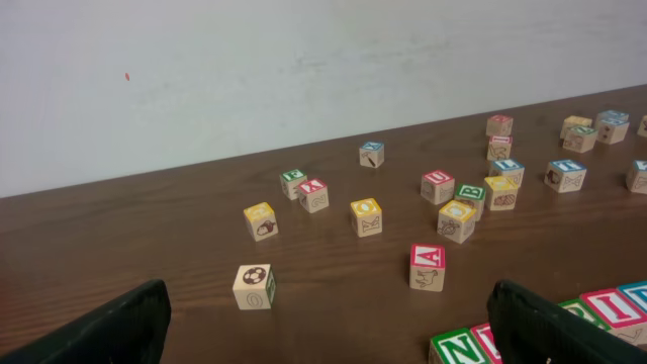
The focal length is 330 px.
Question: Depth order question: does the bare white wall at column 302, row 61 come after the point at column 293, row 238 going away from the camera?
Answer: yes

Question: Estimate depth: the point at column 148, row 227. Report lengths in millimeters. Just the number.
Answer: 447

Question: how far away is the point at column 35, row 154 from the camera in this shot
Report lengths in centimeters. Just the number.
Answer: 55.4

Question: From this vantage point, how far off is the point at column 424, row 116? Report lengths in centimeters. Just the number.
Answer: 65.7

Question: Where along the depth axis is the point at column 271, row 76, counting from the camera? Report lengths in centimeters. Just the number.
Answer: 56.8

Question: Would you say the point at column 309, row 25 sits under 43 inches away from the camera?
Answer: yes

